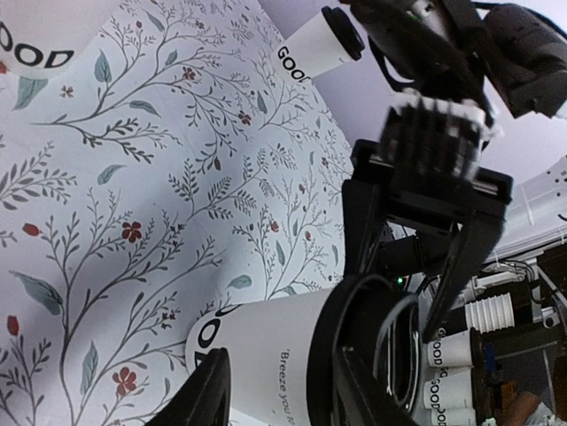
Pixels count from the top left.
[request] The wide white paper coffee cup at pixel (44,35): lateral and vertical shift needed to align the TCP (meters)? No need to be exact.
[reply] 0.12 m left; 0.12 m up.
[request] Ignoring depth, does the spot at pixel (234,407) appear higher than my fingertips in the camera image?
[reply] No.
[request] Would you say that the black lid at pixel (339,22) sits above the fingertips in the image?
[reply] Yes.
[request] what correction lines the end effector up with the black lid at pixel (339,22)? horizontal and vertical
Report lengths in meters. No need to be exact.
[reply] 0.07 m right; 0.16 m up.
